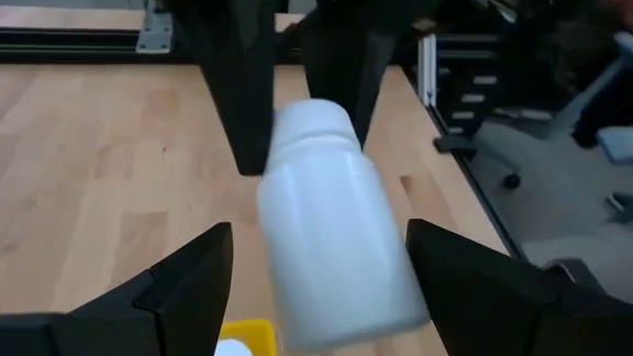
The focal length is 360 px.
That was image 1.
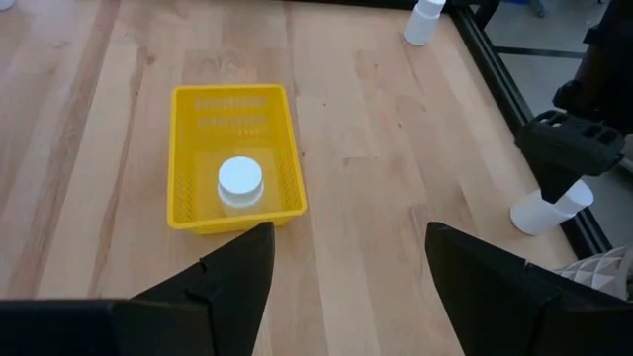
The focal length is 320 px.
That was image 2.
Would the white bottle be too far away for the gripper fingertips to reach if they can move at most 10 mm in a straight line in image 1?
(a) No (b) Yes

b

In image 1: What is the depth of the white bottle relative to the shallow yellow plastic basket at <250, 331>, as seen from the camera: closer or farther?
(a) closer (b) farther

a

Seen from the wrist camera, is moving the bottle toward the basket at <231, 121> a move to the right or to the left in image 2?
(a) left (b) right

a

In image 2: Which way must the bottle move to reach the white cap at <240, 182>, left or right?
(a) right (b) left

b

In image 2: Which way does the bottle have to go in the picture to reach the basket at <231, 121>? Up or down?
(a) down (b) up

b

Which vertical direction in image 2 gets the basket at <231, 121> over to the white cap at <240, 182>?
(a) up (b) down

b

